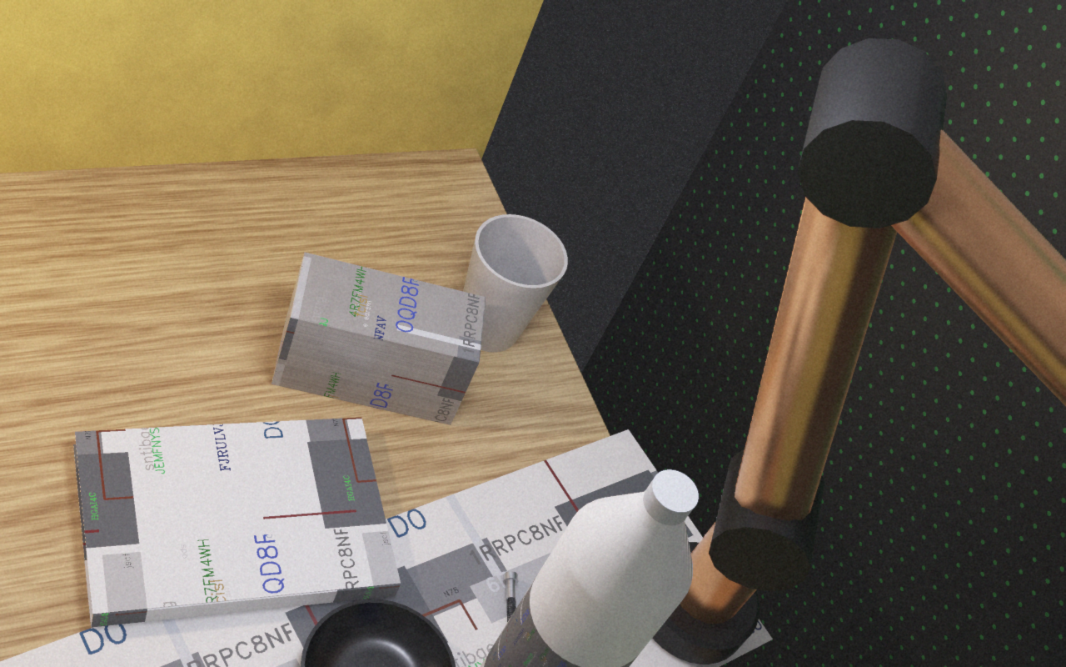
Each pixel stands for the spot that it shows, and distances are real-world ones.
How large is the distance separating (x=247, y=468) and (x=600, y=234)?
1.29 m

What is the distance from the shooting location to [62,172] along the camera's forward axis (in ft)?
4.18

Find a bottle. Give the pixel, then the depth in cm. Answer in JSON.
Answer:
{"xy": [605, 582], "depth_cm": 88.1}

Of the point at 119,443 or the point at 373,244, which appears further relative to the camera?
the point at 373,244

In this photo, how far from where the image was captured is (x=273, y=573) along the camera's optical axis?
1067mm

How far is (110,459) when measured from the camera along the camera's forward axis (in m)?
1.08

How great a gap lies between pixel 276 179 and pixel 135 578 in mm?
457

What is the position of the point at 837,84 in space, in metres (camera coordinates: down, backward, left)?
(-0.140, -0.796, -0.172)

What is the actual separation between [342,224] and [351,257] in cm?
4.0

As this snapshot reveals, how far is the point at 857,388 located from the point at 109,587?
0.78m

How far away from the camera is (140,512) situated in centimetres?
106.5

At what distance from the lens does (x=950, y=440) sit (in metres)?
1.34

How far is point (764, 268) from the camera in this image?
1.57 metres

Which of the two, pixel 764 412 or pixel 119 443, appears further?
pixel 119 443

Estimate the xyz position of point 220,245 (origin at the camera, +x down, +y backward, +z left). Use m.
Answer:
(-0.080, -1.276, 0.283)

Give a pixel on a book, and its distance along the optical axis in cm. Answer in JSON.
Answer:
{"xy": [230, 519], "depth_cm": 108.5}

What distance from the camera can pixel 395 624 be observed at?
3.544 ft

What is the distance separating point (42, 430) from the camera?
1105 millimetres

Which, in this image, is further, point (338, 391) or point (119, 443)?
point (338, 391)
